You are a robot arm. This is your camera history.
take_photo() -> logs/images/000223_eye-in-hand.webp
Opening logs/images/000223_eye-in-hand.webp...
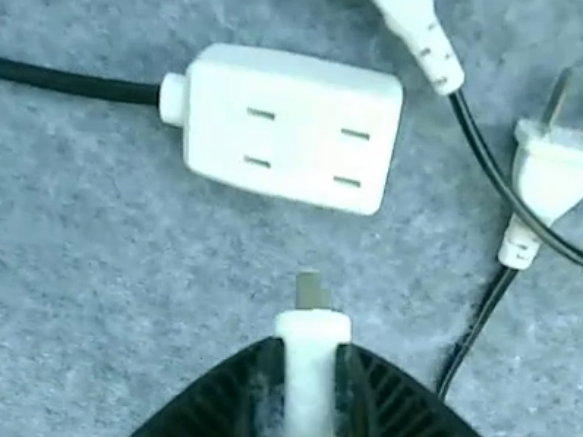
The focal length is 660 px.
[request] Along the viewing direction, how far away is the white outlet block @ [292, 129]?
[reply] 0.156 metres
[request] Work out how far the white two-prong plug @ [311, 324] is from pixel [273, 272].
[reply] 0.069 metres
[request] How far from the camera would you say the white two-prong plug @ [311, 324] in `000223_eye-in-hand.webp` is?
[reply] 0.130 metres
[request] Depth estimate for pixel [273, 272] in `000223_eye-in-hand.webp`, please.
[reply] 0.198 metres
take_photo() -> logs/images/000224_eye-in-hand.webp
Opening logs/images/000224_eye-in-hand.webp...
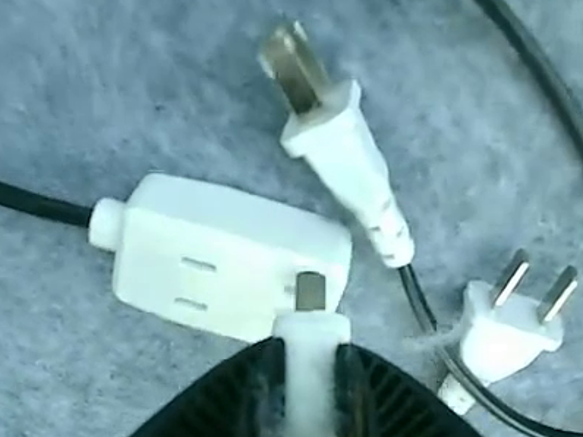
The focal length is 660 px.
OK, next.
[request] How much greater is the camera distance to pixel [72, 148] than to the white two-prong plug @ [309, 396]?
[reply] 0.030 metres
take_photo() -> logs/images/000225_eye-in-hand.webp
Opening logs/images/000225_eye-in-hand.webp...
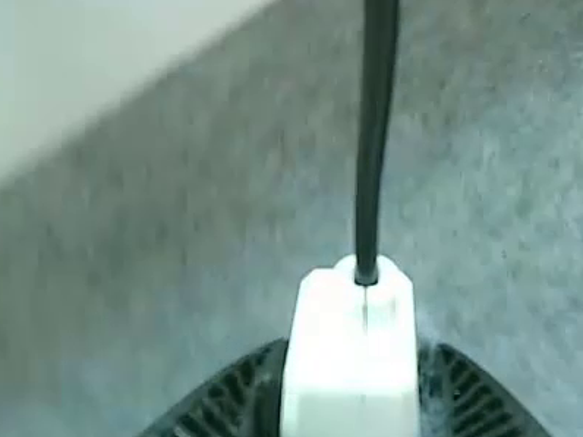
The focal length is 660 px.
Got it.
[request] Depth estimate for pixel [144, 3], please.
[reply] 0.280 metres
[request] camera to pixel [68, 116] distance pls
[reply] 0.316 metres
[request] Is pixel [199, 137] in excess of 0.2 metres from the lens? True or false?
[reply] true
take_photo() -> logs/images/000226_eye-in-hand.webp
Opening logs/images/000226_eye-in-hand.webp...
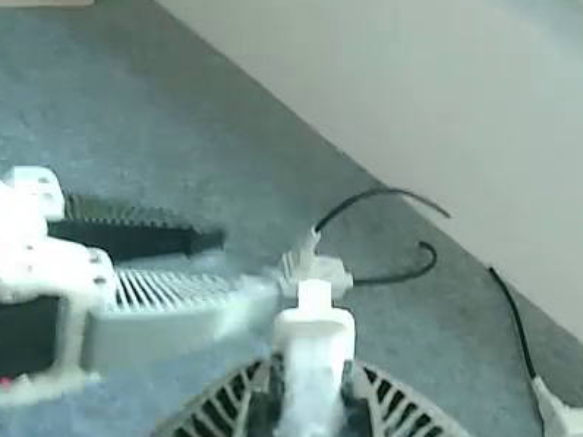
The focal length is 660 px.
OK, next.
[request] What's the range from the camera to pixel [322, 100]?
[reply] 0.651 metres
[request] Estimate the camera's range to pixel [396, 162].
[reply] 0.618 metres
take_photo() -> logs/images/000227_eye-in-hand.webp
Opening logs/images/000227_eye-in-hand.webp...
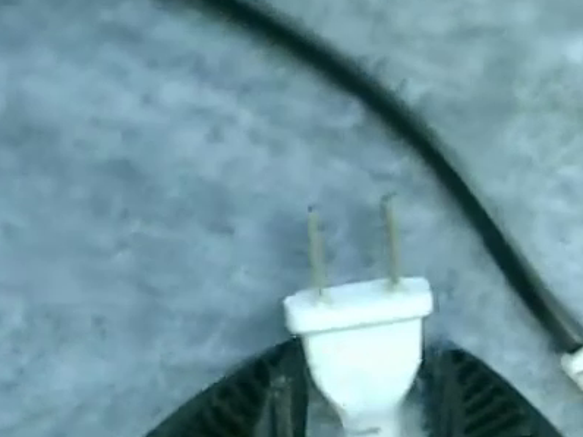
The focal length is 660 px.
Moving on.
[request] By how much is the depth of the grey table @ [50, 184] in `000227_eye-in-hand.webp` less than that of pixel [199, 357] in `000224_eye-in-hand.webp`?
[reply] 0.078 metres
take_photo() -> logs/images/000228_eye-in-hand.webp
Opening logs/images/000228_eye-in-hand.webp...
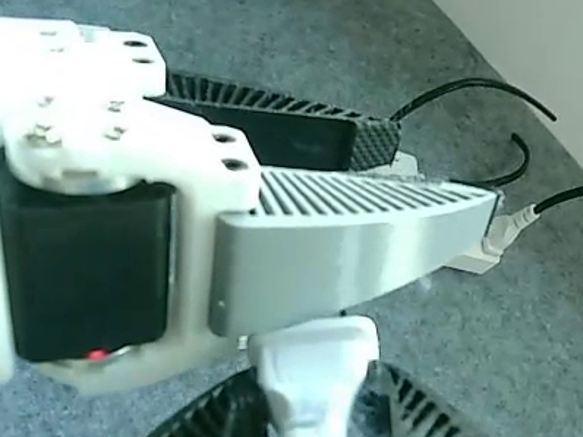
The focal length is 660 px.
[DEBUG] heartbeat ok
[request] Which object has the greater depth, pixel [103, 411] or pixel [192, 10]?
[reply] pixel [192, 10]
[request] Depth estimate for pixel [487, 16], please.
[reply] 0.494 metres
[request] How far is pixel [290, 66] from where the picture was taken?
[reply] 0.450 metres
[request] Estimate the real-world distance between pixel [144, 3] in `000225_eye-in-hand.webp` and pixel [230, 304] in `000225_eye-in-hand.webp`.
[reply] 0.128 metres
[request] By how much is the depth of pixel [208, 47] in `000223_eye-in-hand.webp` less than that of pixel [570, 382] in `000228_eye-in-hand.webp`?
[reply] 0.227 metres
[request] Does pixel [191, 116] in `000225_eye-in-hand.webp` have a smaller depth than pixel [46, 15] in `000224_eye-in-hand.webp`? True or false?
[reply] false
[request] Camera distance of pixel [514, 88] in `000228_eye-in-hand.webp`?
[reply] 0.495 metres
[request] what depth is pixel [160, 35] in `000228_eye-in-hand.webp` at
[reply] 0.431 metres
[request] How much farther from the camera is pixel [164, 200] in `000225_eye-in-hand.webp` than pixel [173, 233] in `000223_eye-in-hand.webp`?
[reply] 0.091 metres
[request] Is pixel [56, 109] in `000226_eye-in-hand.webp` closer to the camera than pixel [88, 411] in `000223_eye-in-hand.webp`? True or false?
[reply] false
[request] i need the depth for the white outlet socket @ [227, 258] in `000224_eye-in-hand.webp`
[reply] 0.147 metres
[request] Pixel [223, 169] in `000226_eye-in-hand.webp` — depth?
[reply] 0.512 metres
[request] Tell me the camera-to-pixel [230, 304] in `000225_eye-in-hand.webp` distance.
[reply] 0.254 metres
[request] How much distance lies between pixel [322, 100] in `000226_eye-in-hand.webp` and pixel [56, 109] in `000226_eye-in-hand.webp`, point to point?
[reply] 0.252 metres
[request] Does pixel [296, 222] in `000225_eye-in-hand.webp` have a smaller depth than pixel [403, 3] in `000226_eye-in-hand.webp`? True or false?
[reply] true
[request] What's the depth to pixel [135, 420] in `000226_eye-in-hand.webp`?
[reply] 0.359 metres
